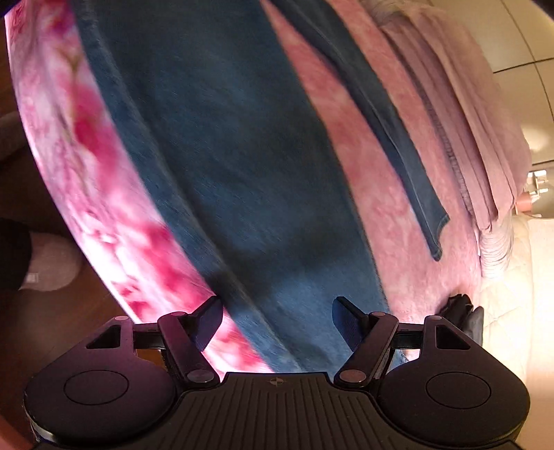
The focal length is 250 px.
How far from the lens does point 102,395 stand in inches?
1.62

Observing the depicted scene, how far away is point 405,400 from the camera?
0.044 metres

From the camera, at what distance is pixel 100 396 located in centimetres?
4.1

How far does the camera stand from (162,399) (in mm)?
45

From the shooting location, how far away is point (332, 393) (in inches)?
2.02
